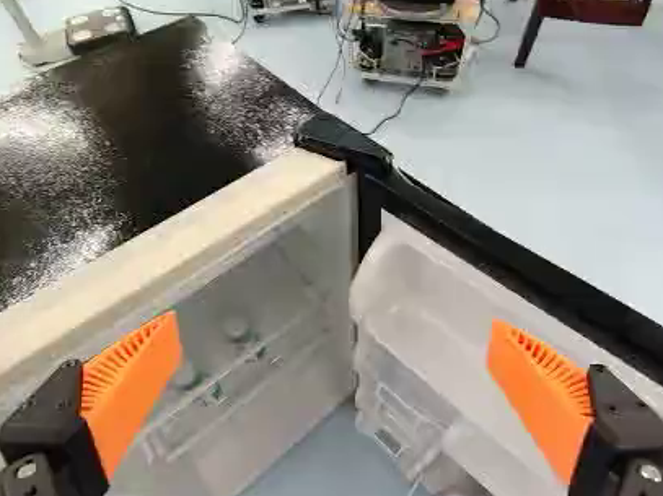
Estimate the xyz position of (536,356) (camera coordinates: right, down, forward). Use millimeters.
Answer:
(78, 42, 146)

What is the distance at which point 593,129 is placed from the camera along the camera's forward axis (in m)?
1.52

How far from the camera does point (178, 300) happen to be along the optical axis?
32.4cm

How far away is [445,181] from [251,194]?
1208mm

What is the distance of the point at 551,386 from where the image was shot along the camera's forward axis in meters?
0.13

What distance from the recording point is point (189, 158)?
385 mm

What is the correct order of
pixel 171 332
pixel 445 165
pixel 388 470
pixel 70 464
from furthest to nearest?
pixel 445 165
pixel 388 470
pixel 171 332
pixel 70 464

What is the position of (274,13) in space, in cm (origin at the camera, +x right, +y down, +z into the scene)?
(-32.6, -135.0, 221.7)

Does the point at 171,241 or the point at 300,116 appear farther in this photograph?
the point at 300,116

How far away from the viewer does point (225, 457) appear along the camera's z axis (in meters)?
0.73

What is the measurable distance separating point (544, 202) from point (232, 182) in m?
1.29

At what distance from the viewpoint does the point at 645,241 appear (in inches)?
47.75

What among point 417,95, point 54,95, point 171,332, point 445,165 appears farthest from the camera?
point 417,95

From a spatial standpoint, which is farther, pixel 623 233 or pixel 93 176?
pixel 623 233

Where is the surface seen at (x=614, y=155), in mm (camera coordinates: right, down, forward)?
(1076, -352, 1440)

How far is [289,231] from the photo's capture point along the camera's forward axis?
38.2 cm

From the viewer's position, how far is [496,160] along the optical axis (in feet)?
4.83

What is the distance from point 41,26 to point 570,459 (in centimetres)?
328.5

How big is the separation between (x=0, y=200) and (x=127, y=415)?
35.8 cm

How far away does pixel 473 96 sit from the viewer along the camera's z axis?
1708 mm

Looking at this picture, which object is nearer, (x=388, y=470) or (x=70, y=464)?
(x=70, y=464)

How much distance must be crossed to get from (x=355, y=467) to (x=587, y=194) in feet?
3.87

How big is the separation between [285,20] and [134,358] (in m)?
2.57
